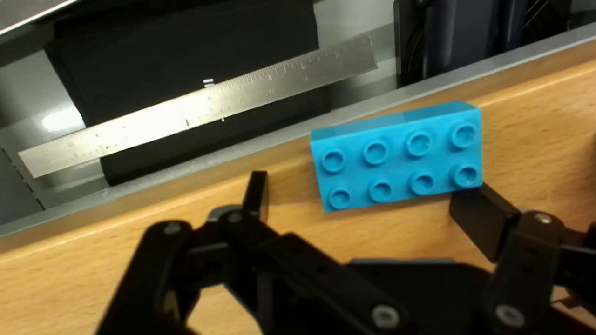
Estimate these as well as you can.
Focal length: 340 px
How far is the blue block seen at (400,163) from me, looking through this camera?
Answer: Estimated at 13.4 cm.
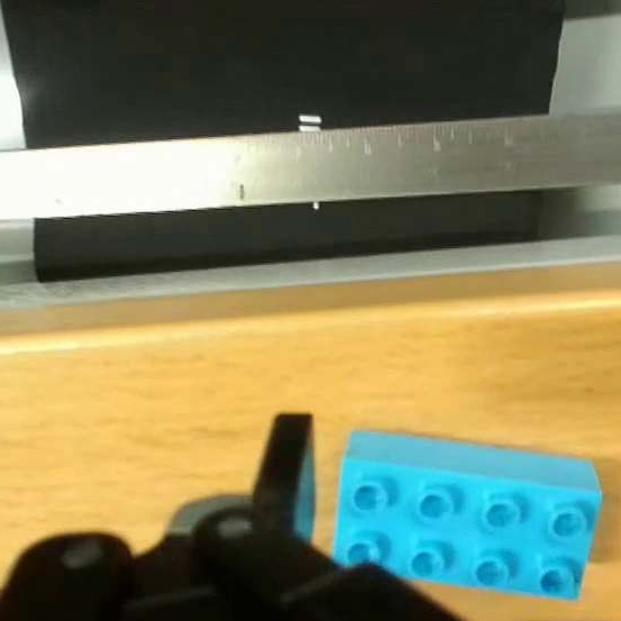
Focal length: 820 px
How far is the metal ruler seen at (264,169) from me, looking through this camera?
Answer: Estimated at 30.7 cm.
